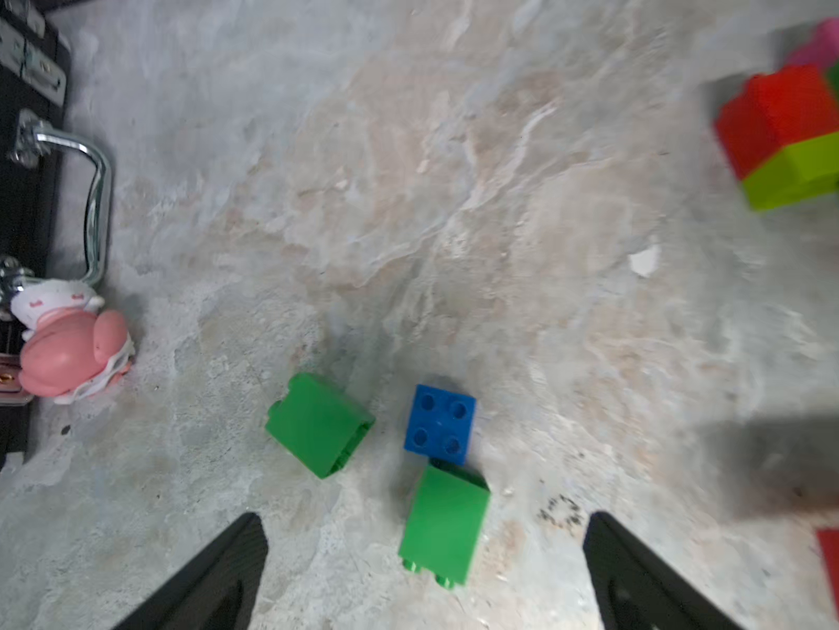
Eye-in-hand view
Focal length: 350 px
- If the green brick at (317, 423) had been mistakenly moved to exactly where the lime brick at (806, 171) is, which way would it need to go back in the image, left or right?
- left
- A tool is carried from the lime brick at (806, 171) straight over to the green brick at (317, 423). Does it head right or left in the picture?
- left
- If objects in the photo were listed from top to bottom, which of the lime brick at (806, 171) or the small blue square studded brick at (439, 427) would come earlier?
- the lime brick
